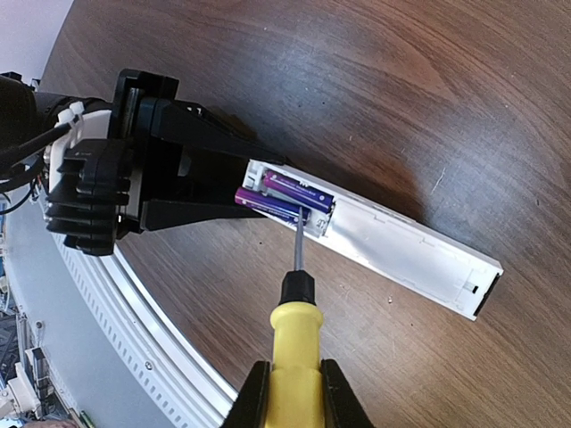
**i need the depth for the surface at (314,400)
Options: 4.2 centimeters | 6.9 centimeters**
6.9 centimeters

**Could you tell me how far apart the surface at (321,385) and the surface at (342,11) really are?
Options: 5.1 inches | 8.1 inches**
8.1 inches

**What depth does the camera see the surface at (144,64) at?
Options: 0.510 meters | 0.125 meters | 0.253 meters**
0.253 meters

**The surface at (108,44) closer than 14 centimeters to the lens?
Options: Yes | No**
No

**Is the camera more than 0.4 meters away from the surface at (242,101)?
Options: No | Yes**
No

